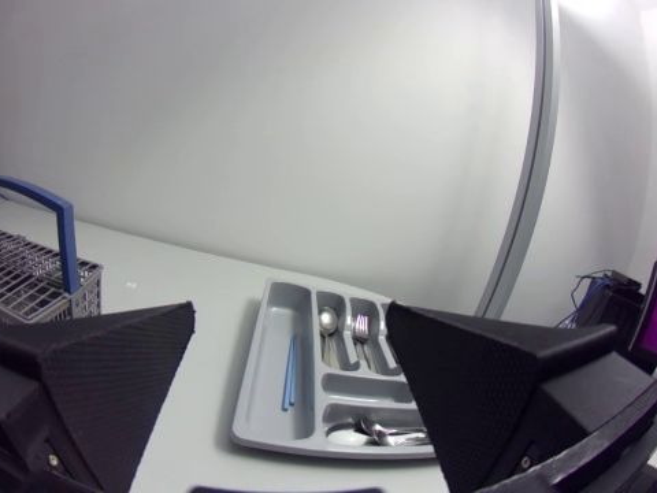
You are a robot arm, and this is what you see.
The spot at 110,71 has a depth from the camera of 582 mm.
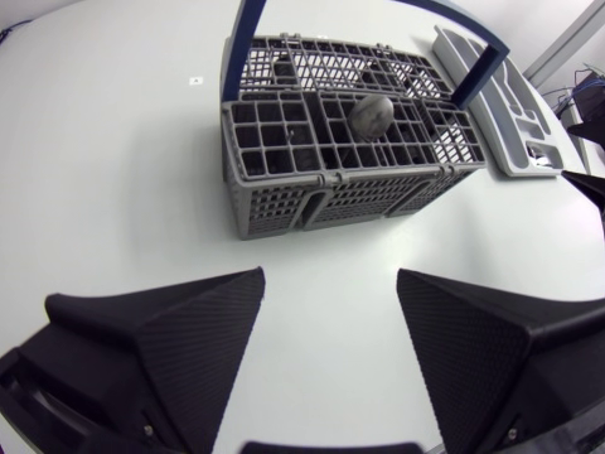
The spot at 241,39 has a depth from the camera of 130 mm.
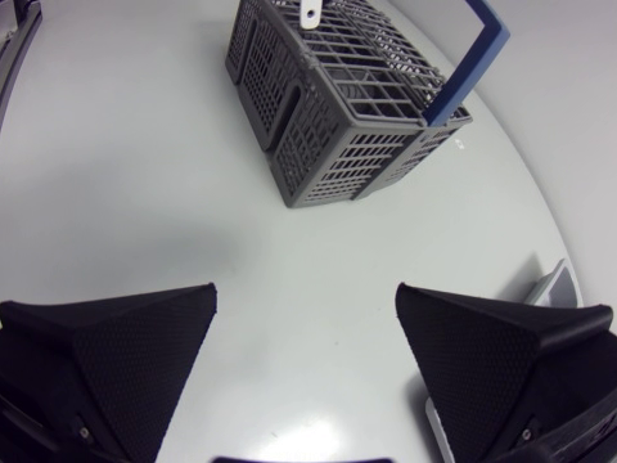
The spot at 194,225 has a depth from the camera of 217 mm.
